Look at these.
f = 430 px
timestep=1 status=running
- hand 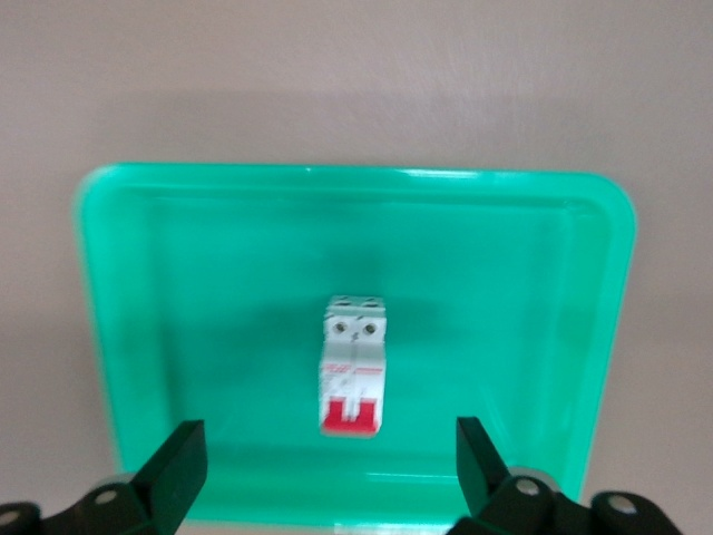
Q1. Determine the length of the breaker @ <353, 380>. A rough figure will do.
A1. 3 inches

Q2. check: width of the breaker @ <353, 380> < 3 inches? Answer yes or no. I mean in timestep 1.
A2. Yes

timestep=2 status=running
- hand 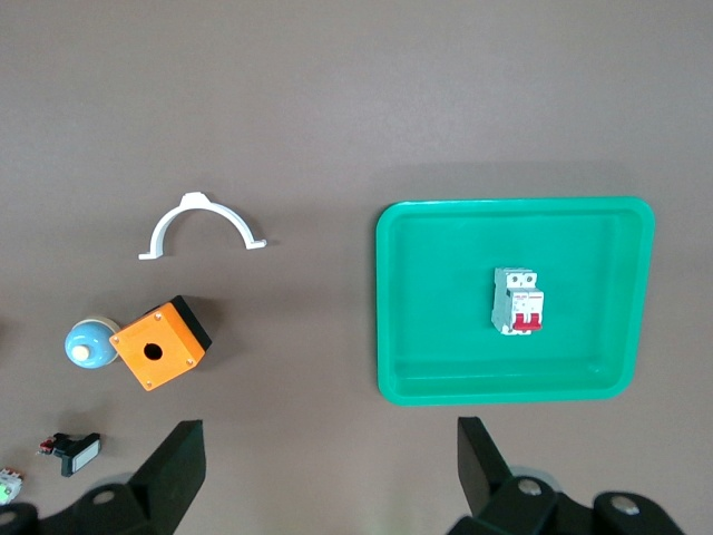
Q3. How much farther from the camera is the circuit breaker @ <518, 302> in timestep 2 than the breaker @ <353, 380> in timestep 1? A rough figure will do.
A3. 9 inches

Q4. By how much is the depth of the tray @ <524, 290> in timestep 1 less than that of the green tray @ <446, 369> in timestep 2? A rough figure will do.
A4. 11 inches

